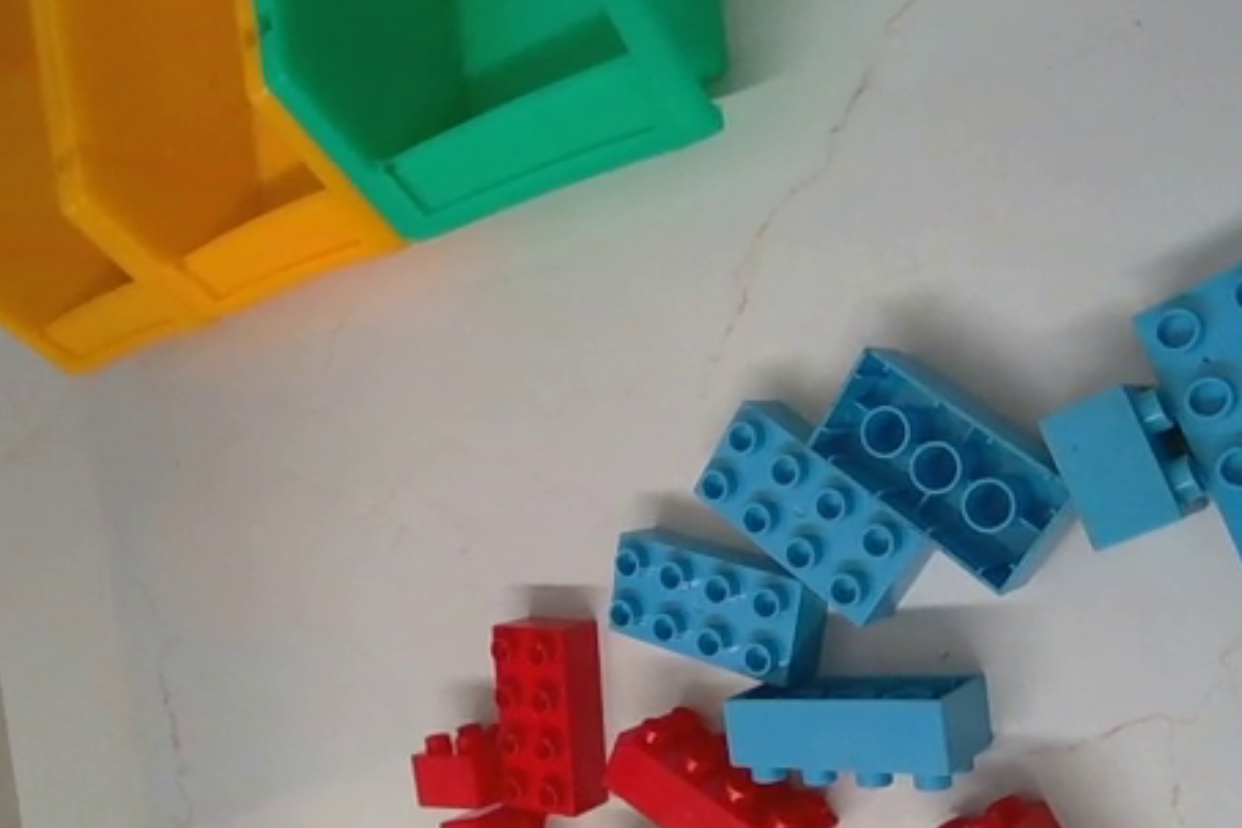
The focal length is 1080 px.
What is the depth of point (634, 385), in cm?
34.3
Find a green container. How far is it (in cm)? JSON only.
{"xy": [478, 64], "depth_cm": 36.2}
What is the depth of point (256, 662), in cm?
49.1
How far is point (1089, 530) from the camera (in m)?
0.235
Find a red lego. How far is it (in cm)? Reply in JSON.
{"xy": [744, 826], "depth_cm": 30.1}
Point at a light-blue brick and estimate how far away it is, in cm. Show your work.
Position in the image: (697, 599)
Endpoints: (615, 573), (822, 638)
Apparent size = √((822 − 615)² + (638 − 573)²) = 217 px
Real size ≈ 6.5 cm
Distance from the camera = focal length × real size / apparent size = 1080 × 6.5 / 217 = 32.4 cm
